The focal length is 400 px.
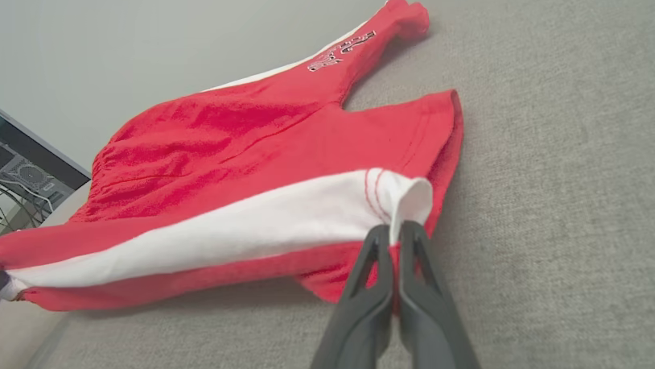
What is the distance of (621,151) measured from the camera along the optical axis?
12.1cm

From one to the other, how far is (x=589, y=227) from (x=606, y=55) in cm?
9.3

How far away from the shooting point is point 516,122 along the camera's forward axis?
6.34 inches

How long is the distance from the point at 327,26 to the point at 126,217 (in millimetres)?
479

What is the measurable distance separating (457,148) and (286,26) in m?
0.58

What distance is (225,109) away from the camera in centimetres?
30.6

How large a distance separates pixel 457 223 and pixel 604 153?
2.24 inches

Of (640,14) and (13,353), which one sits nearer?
(640,14)

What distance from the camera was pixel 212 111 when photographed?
0.31 meters

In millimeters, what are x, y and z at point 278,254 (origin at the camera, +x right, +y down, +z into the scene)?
(-18, 26, 151)

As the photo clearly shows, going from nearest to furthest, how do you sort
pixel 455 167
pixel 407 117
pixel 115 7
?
pixel 455 167 < pixel 407 117 < pixel 115 7

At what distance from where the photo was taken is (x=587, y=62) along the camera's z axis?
16.1cm

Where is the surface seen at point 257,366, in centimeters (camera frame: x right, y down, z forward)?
(-2.7, 7.2, 15.9)

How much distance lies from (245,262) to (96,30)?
0.78m

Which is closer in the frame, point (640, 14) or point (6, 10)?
point (640, 14)

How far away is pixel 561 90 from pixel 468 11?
0.13 m

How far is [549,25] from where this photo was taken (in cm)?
19.8

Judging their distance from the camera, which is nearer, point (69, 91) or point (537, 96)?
point (537, 96)

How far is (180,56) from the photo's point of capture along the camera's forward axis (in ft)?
2.53

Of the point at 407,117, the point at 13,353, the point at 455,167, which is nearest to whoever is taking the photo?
the point at 455,167

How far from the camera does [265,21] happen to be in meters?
0.68

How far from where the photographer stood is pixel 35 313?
0.35m

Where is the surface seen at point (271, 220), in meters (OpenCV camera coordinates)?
(-0.020, 0.013, 0.148)
